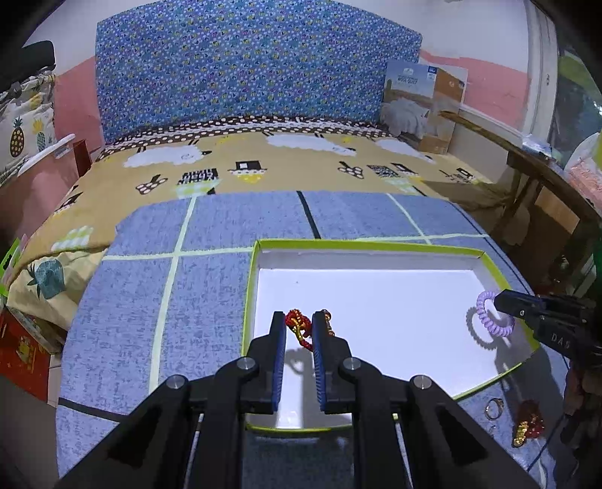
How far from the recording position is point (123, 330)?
5.80 inches

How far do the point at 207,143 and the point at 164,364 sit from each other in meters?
0.844

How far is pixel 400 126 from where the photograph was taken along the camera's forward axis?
3.571ft

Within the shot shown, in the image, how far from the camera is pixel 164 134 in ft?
2.833

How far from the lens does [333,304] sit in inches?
7.62

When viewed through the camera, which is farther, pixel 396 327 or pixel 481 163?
pixel 481 163

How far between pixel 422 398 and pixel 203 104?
1331mm

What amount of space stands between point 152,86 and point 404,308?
1.368m

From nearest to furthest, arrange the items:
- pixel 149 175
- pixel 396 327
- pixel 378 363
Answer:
pixel 378 363 → pixel 396 327 → pixel 149 175

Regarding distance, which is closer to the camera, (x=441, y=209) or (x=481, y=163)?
(x=441, y=209)

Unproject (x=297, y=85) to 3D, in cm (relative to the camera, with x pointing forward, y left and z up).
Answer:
(100.7, 0.1, 94.4)

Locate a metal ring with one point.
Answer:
[493, 408]

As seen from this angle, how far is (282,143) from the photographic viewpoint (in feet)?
2.585

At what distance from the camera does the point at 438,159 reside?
978 millimetres

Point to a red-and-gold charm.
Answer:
(528, 423)

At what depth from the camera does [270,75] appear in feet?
3.054

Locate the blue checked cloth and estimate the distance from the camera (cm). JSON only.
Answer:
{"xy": [150, 300], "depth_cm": 17.5}

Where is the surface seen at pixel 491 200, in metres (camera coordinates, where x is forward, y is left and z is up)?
(0.637, -0.748, 0.225)

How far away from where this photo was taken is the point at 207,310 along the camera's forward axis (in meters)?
0.178

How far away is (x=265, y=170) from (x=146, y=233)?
0.401 metres
